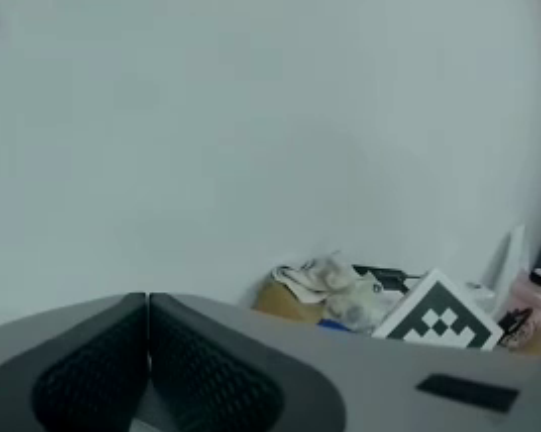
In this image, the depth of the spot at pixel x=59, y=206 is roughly 17.4 inches.
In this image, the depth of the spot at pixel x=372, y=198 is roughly 33.6 inches.
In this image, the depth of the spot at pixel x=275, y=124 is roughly 23.9 inches.
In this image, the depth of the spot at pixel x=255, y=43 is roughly 20.4 inches.
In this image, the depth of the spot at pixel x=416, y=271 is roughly 45.3 inches.
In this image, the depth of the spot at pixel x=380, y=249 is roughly 37.8 inches.
